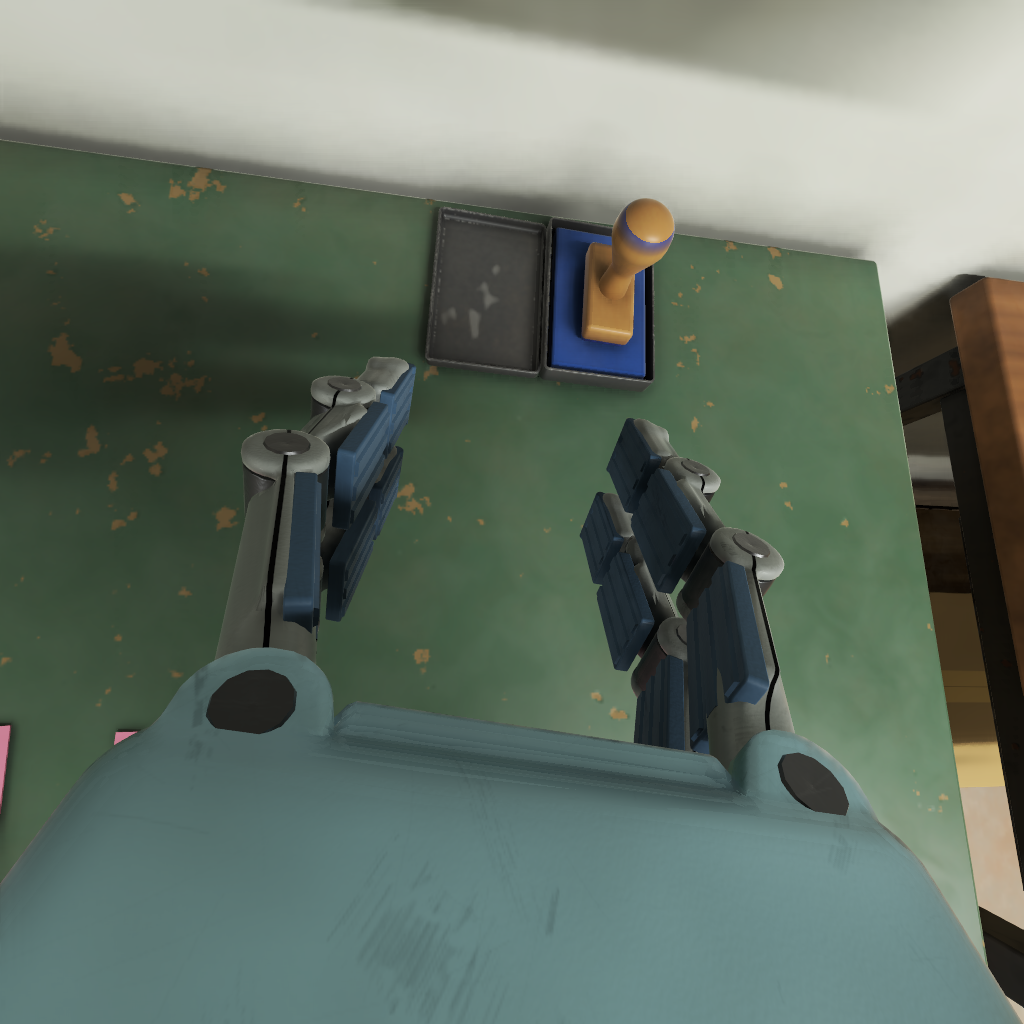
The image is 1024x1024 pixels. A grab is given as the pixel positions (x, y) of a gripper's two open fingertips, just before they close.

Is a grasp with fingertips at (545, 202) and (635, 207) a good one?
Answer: No

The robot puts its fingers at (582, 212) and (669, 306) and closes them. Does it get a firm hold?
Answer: Yes

